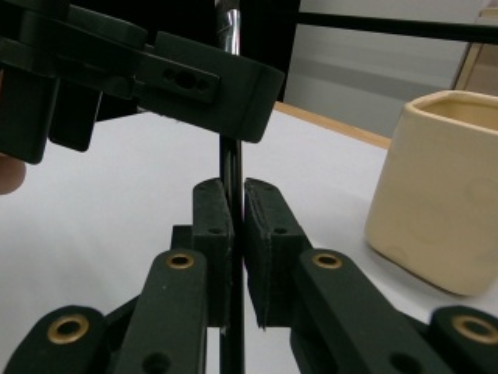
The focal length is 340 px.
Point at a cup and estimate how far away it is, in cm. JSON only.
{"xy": [450, 222], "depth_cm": 19.9}
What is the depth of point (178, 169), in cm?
36.7
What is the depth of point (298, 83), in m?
1.68
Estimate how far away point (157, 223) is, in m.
0.28
